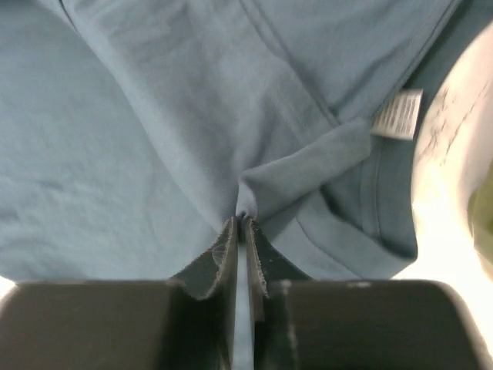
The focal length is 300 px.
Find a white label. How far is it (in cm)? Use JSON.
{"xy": [397, 115], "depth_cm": 18.5}
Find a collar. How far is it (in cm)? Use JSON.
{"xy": [362, 232], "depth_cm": 20.5}
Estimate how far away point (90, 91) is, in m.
0.251
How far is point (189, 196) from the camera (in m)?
0.227
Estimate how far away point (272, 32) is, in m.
0.201
